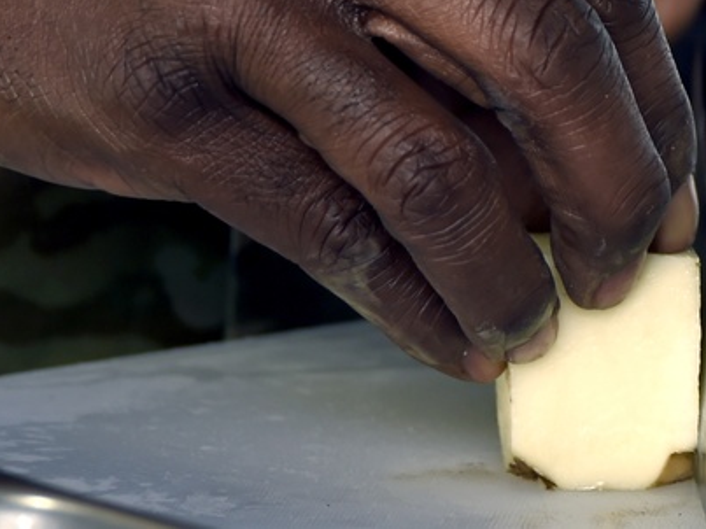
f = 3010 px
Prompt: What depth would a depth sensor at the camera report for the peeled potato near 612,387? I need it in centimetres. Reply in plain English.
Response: The distance between the lens and the peeled potato near 612,387 is 59.9 centimetres.

